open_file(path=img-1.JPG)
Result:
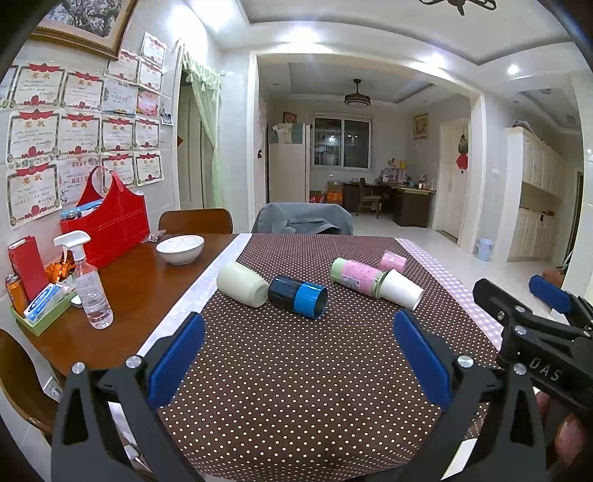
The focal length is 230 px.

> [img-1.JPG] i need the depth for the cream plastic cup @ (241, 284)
Relative to the camera, the cream plastic cup @ (241, 284) sits at a depth of 44.9 centimeters.
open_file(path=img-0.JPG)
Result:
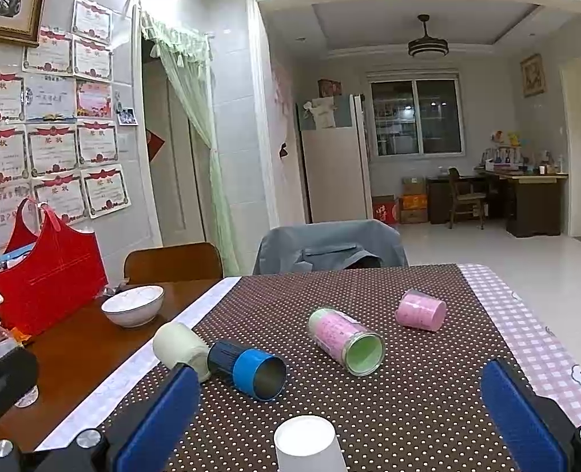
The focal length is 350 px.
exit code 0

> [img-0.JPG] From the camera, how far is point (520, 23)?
Relative to the camera, point (520, 23) sits at a depth of 284.9 centimeters.
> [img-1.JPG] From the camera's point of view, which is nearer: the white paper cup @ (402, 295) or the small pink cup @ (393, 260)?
Between the white paper cup @ (402, 295) and the small pink cup @ (393, 260), the one closer to the camera is the white paper cup.
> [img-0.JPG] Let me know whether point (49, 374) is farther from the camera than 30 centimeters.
yes
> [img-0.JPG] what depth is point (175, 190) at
From the lens, point (175, 190) is about 255.0 centimeters away.
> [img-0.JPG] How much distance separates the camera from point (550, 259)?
The camera is separated from point (550, 259) by 255.6 centimeters.
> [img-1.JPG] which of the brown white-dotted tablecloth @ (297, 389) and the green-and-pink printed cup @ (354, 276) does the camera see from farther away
Comparing the brown white-dotted tablecloth @ (297, 389) with the green-and-pink printed cup @ (354, 276), the object at greater depth is the green-and-pink printed cup.
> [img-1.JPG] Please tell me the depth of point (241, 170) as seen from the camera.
Point (241, 170) appears at a camera distance of 235.5 centimeters.
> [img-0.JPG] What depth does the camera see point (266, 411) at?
From the lens, point (266, 411) is about 42.0 centimeters away.
